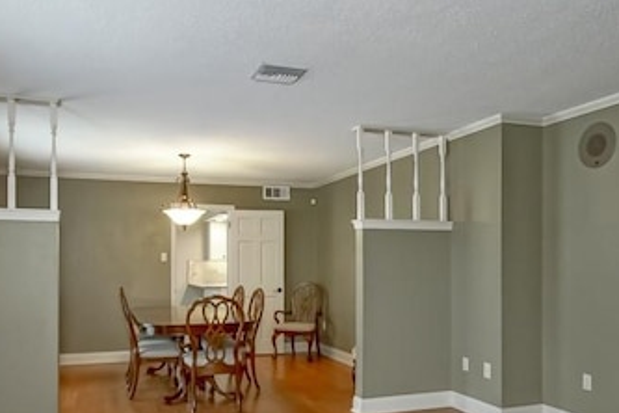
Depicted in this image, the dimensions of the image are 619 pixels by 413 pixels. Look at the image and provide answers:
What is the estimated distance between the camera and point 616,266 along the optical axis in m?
4.18

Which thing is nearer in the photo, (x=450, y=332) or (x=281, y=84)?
(x=281, y=84)

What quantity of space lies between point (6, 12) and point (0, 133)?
276 cm

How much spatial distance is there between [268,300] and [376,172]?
252 cm

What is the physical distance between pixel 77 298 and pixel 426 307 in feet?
14.7

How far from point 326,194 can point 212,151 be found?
2.57 meters

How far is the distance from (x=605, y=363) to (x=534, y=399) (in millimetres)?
737

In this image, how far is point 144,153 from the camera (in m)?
6.22

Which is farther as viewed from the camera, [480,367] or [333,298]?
[333,298]

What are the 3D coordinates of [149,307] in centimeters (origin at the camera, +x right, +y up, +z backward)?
(-182, -116, -661)

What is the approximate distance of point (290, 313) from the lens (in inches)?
323

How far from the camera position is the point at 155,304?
290 inches

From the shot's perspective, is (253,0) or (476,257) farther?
(476,257)

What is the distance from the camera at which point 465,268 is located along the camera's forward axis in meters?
5.19

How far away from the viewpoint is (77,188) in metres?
7.47

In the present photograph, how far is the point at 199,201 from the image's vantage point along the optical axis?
26.1ft

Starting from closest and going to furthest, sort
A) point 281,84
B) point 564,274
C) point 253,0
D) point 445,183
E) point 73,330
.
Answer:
1. point 253,0
2. point 281,84
3. point 564,274
4. point 445,183
5. point 73,330

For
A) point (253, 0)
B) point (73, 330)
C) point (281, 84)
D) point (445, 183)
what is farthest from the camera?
point (73, 330)

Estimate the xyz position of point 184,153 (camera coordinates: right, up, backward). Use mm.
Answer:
(-1305, 540, -6210)

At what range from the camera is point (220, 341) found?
209 inches

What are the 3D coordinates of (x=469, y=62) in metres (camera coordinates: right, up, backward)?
(0.93, 0.83, -3.53)

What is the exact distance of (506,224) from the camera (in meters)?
4.77

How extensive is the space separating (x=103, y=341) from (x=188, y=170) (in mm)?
2439
